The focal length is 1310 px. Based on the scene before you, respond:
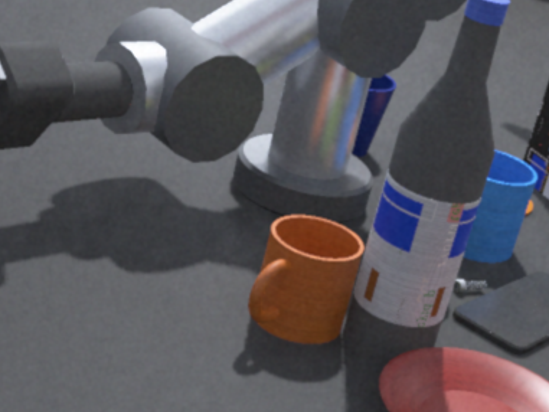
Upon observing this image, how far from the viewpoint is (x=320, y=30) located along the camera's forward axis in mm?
1188

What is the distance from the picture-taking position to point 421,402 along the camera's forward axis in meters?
0.994

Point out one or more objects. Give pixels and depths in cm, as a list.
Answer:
- bottle (428, 199): 97.9 cm

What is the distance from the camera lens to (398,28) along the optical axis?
47.36 inches

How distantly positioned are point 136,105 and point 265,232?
173 mm

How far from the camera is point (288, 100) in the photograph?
1.248 m

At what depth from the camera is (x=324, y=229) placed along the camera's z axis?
3.552 feet

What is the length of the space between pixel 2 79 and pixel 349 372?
0.348 metres

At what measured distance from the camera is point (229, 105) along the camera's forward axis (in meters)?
1.170

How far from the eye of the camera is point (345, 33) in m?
1.167

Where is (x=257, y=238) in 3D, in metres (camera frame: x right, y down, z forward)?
(-0.016, 0.030, 1.199)

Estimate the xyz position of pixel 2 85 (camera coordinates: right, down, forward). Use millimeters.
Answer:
(-208, -92, 1034)

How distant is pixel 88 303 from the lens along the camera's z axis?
103.3 cm
